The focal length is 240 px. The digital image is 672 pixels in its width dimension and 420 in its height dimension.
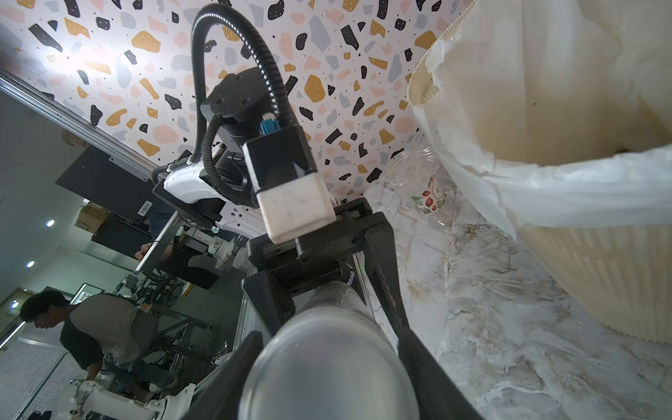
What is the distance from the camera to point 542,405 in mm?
268

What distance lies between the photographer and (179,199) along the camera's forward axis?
17.51 inches

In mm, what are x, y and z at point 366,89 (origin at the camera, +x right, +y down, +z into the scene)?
(102, -320, 678)

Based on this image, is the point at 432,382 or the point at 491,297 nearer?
the point at 432,382

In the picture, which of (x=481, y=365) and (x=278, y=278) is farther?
(x=481, y=365)

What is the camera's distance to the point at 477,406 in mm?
307

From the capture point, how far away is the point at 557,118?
290 millimetres

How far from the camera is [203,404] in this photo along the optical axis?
0.061 m

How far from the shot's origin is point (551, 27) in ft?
0.775

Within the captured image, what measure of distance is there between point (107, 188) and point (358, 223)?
94.7 centimetres

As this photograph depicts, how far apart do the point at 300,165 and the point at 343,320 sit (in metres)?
0.060

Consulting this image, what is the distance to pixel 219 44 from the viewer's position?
0.588 meters

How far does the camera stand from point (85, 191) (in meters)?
0.724

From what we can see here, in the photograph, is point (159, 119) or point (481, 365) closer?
point (481, 365)

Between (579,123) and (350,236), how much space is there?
0.342 metres

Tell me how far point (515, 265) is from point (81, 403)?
47.63 inches

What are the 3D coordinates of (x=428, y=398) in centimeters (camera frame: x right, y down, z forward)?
(2.8, 5.0, 6.7)
